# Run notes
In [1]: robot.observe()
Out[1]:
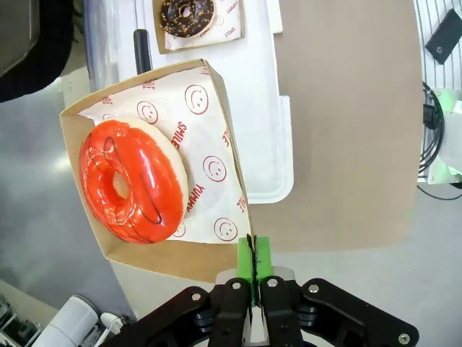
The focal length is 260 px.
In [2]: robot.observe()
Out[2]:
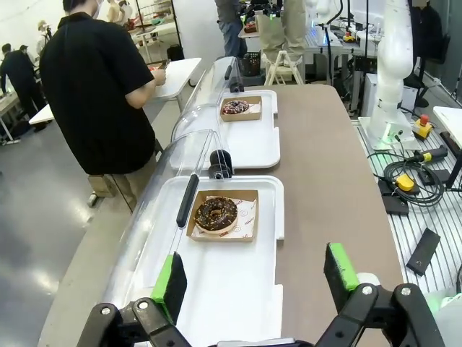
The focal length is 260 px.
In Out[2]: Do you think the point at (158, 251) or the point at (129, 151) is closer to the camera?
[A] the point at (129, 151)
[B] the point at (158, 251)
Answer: B
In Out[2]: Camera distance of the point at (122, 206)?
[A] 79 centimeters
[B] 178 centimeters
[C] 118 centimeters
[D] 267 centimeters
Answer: B
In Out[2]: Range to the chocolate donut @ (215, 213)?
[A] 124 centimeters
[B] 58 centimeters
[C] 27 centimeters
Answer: B
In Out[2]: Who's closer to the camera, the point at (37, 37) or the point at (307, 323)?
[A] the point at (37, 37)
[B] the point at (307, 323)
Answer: B
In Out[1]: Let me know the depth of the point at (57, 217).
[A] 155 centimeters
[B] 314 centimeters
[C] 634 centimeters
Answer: A
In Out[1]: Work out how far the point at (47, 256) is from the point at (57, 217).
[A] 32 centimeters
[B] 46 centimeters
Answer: B
